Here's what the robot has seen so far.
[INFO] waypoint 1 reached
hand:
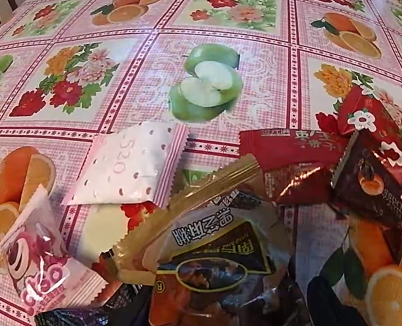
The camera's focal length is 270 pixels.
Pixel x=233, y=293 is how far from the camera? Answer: 8.2 cm
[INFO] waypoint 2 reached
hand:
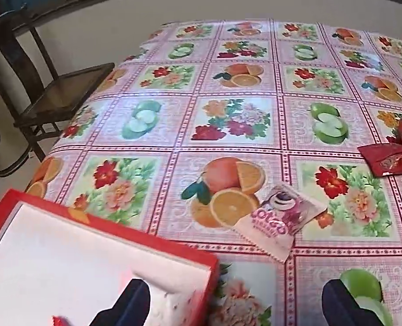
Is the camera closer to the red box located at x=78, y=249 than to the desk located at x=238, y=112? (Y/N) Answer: Y
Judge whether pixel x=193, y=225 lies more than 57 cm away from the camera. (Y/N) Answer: N
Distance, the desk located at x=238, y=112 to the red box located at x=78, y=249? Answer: 25.0 cm
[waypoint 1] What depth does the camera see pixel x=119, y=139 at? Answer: 16.6 cm
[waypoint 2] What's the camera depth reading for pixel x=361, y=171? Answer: 25.5 cm
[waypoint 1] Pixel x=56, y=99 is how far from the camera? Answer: 19.1 cm
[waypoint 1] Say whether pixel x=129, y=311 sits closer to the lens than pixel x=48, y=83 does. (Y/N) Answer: Y
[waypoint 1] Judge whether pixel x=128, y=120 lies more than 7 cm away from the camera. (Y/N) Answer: Y
